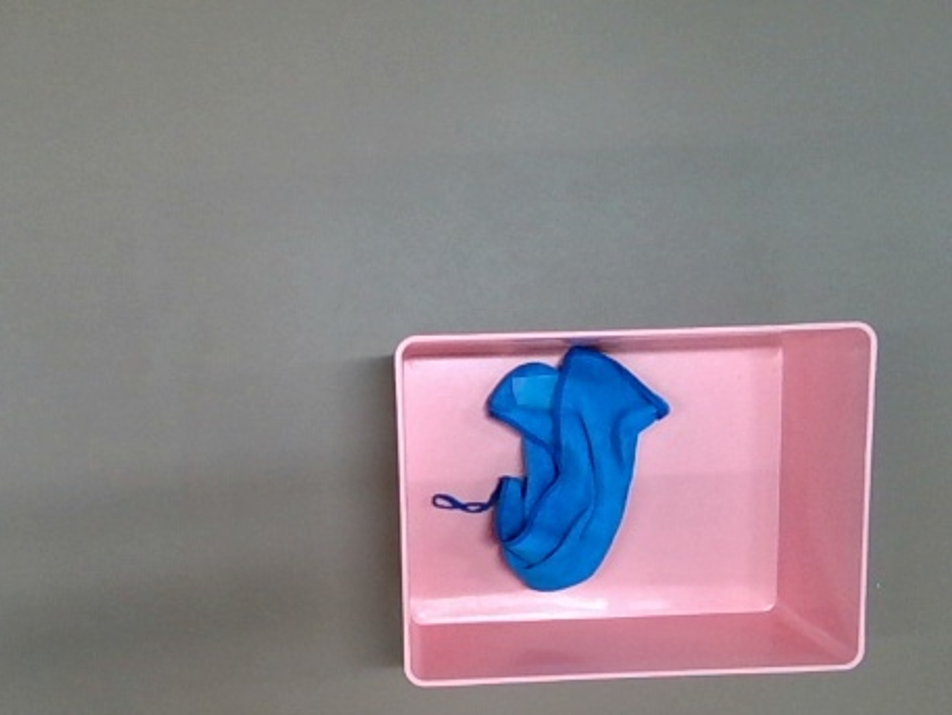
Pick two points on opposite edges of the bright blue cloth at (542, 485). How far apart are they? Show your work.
Actual span ≈ 17.2 cm
Edge pixels: (504, 558), (609, 359)
Span in pixels = √((609 − 504)² + (558 − 359)²) = 225 px
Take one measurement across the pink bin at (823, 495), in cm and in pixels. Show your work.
Actual span ≈ 33.1 cm
Edge pixels: (401, 512), (867, 497)
Span in pixels = √((867 − 401)² + (512 − 497)²) = 466 px
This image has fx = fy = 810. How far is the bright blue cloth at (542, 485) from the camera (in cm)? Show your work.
Distance = focal length × actual span ÷ span in pixels = 810 × 17.2 ÷ 225 = 61.9 cm
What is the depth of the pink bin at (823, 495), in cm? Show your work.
Distance = focal length × actual span ÷ span in pixels = 810 × 33.1 ÷ 466 = 57.5 cm
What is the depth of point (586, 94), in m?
0.602
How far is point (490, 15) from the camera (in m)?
0.595
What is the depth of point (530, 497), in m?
0.625
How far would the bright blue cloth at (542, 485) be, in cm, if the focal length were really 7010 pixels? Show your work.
Distance = focal length × actual span ÷ span in pixels = 7010 × 17.2 ÷ 225 = 535.9 cm
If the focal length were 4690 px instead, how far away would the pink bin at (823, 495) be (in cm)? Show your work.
Distance = focal length × actual span ÷ span in pixels = 4690 × 33.1 ÷ 466 = 333.1 cm
